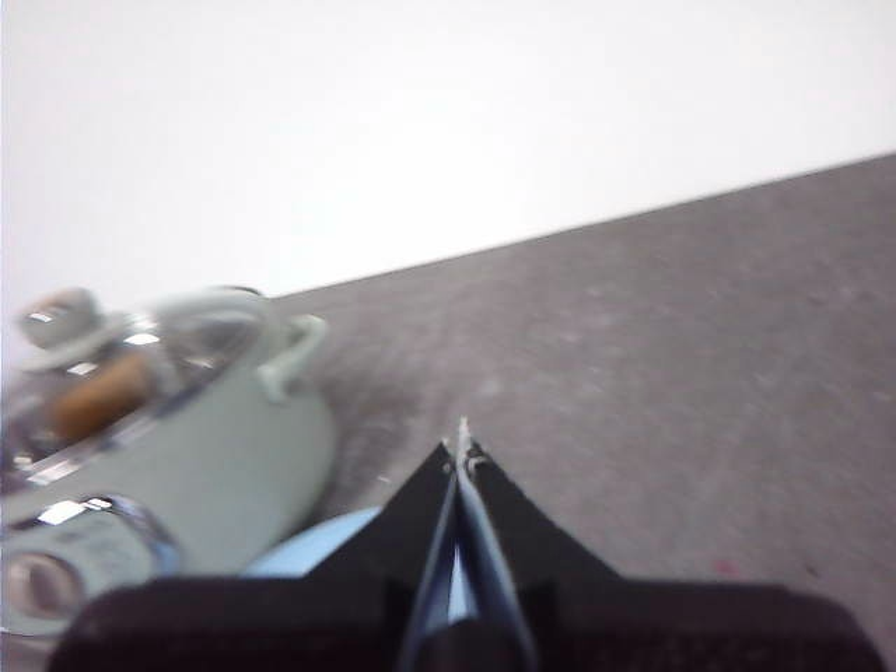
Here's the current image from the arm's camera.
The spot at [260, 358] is 127mm above the tabletop.
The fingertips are 190mm off the tabletop.
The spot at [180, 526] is 77mm above the tabletop.
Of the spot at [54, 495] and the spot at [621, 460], the spot at [621, 460] is lower.
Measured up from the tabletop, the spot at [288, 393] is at 98mm.
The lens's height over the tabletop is 268mm.
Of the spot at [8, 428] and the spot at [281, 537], the spot at [281, 537] is lower.
